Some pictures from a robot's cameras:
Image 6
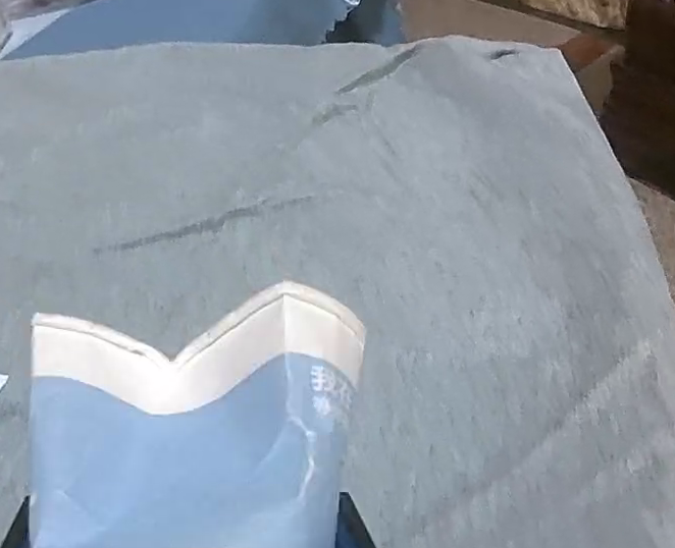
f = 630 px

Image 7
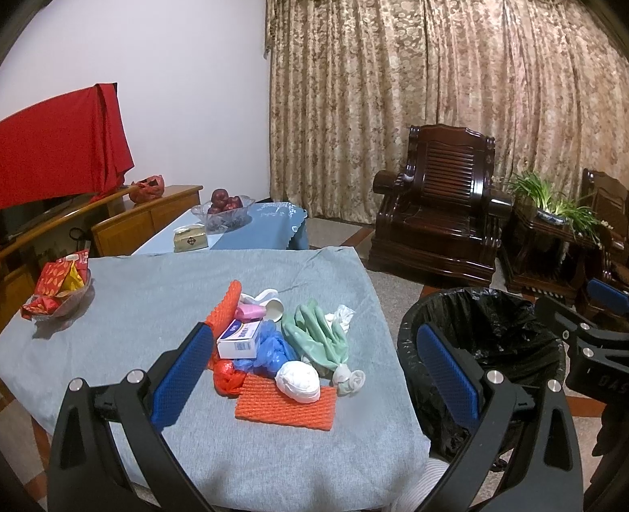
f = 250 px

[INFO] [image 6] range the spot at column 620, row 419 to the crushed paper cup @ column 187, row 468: 126 millimetres
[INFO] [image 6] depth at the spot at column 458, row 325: 210 millimetres
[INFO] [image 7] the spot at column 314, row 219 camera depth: 2578 millimetres
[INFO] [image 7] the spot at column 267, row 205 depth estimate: 1213 millimetres
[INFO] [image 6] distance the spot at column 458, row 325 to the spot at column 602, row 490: 78 millimetres
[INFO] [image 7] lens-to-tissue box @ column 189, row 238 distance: 749 millimetres
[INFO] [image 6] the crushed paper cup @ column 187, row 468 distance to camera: 100 millimetres
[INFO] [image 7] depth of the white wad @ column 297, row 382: 280 millimetres
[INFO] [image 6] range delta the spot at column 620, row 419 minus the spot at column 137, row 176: -134 millimetres
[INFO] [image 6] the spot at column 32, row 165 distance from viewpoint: 323 millimetres
